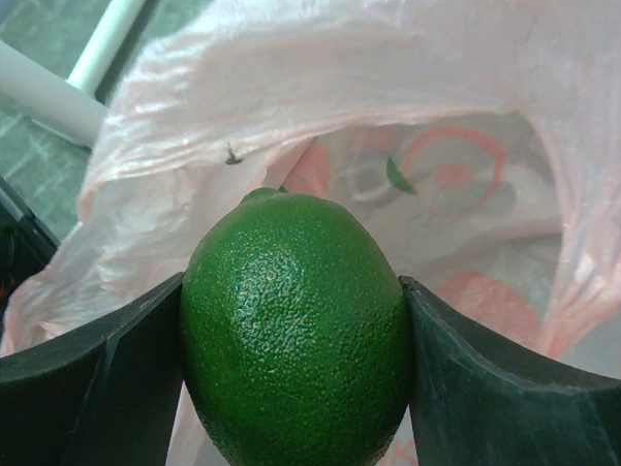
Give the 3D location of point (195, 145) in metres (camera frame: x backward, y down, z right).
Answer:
(-0.150, -0.029, -0.038)

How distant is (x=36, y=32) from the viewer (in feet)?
1.683

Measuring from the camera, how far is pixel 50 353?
0.269 ft

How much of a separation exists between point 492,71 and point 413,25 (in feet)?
0.112

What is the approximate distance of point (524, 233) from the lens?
266 mm

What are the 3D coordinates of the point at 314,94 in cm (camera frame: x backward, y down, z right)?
(-14.3, -4.4, 0.1)

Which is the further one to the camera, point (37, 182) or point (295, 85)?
point (37, 182)

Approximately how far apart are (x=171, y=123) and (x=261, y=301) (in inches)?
2.82

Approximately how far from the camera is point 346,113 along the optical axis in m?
0.147

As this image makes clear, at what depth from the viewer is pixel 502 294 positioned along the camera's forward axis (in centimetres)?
26.6

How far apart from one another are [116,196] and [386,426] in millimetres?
126

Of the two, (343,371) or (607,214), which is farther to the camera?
(607,214)

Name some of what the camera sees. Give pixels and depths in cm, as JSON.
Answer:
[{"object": "green lime-like fruit", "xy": [296, 334], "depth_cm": 10.3}]

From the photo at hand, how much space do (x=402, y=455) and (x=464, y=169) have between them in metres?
0.173

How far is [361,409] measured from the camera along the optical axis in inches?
4.08

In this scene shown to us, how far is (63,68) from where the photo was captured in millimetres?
477

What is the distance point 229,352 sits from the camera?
10.6 cm

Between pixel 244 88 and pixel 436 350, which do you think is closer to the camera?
pixel 436 350
